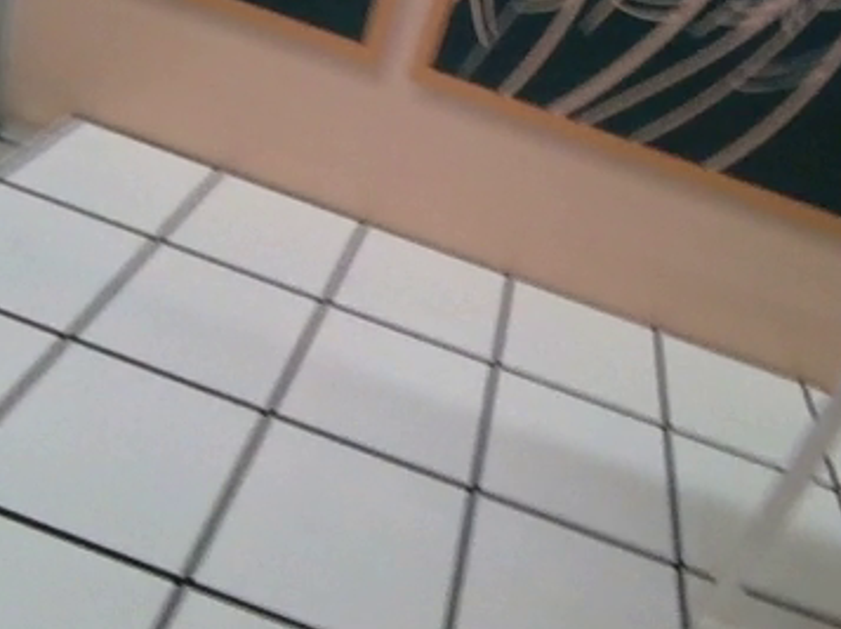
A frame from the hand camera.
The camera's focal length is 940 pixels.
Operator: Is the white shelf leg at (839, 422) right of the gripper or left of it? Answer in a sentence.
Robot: To line up with the white shelf leg at (839, 422), the gripper must shift right.
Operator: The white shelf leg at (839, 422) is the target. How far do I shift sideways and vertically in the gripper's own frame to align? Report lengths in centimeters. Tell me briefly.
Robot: The gripper should go 15.7cm right and 14.9cm down.
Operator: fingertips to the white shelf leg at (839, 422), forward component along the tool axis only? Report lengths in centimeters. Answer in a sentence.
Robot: For the fingertips to be even with the white shelf leg at (839, 422), the arm must advance 20.6cm.
